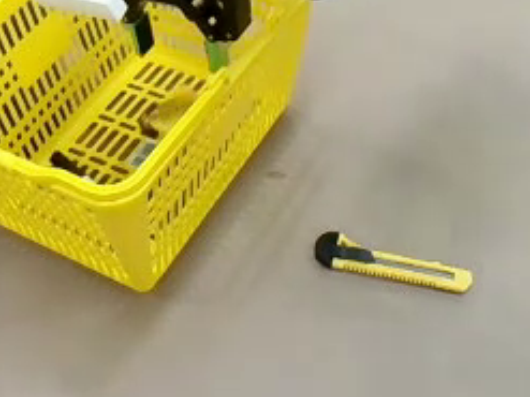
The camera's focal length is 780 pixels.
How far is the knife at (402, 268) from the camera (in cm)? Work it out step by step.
True size: about 14.5 cm
Edges: (314, 246), (470, 285)
Apparent size = sqrt((470 - 314)^2 + (285 - 246)^2) = 161 px
Depth = focal length * true size / apparent size = 780 * 14.5 / 161 = 70.2 cm
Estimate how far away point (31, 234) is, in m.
0.674
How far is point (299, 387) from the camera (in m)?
0.641
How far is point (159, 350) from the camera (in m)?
0.655
